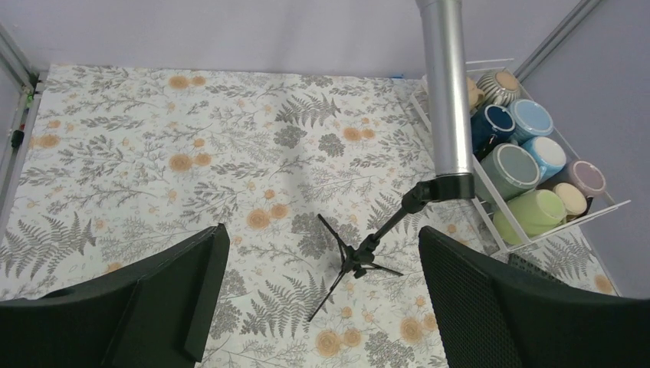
nearest to cam (the point at column 372, row 310|the point at column 336, row 19): the point at column 372, row 310
nearest to cam (the point at column 287, row 252|the point at column 607, row 91): the point at column 287, row 252
nearest to cam (the point at column 78, row 156|the point at column 490, row 50): the point at column 78, row 156
range to the point at column 91, row 267: 49.7 cm
Distance (the point at column 91, row 267, the point at column 490, row 50): 98.5 cm
the point at column 336, row 19–the point at column 607, row 91 distance: 64.2 cm
straight-line distance the point at column 78, row 156 to the point at column 372, row 310: 57.9 cm
